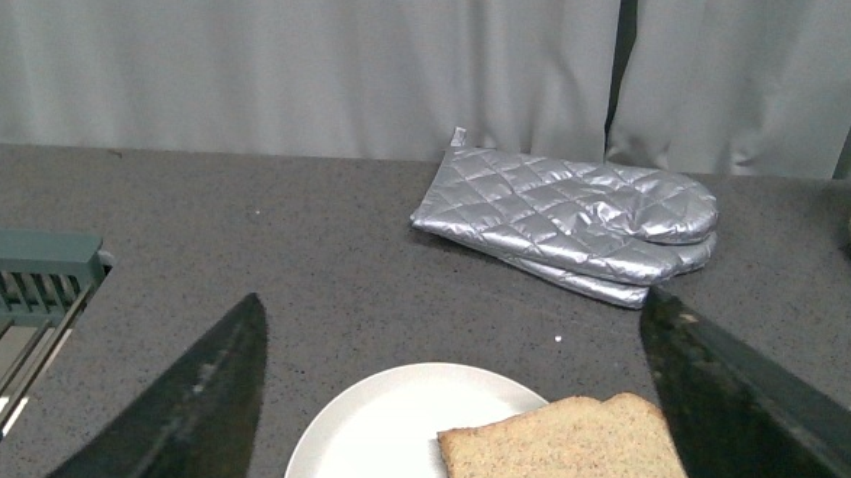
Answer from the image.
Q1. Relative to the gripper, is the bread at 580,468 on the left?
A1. no

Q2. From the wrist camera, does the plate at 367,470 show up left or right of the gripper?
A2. left

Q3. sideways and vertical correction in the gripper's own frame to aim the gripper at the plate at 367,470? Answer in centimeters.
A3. left by 2.4 cm, then down by 25.1 cm

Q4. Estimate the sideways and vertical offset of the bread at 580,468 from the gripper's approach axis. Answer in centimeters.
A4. right by 9.7 cm, then down by 22.6 cm

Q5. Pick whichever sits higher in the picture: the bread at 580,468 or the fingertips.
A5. the fingertips

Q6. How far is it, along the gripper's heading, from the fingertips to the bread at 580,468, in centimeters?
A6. 12.7 cm

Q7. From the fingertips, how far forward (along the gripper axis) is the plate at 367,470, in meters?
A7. 0.144 m

